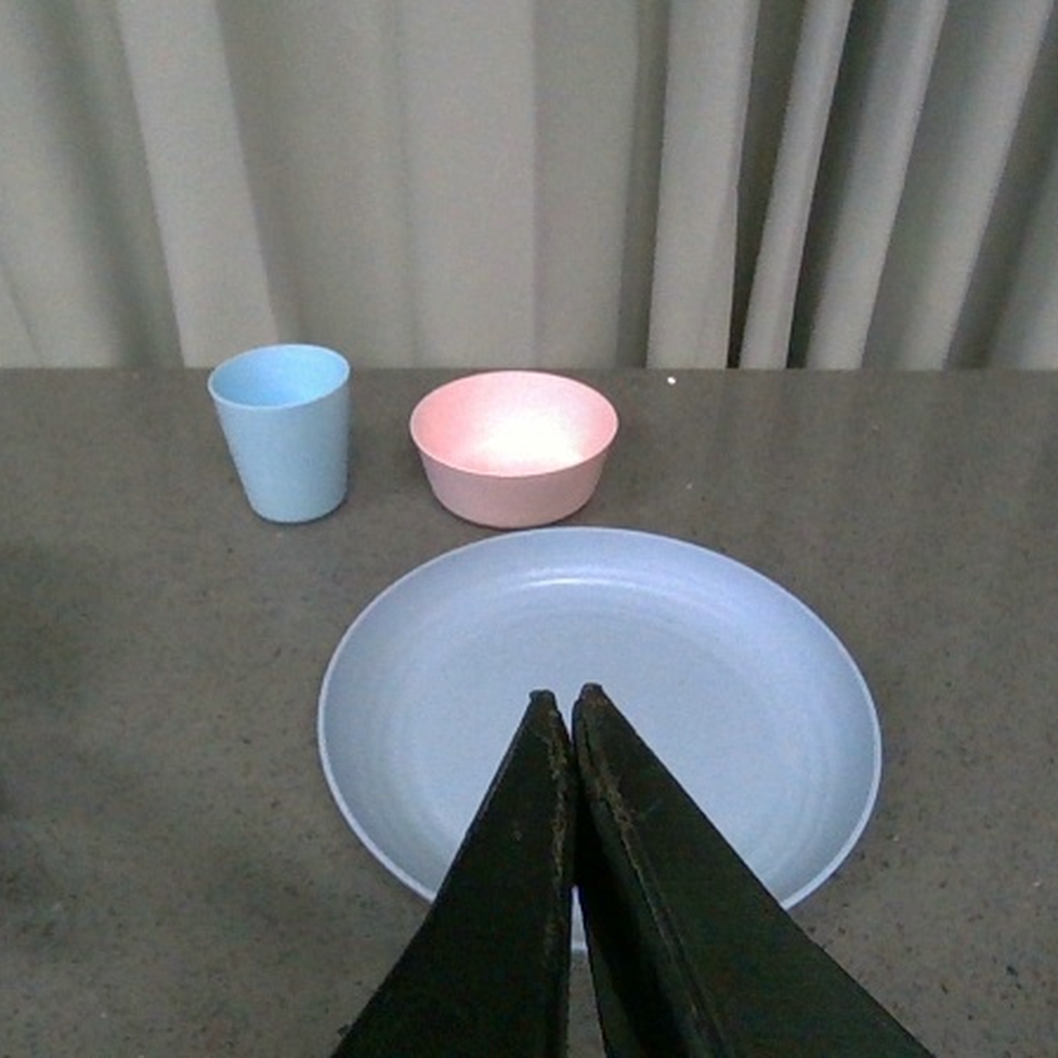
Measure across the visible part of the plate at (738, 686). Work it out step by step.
Physical span ≈ 21.9 cm
Edge pixels: (319, 709), (877, 720)
Span in the image = √((877 − 319)² + (720 − 709)²) = 558 px
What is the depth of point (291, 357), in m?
0.539
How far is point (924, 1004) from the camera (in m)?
0.303
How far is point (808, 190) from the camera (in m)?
0.609
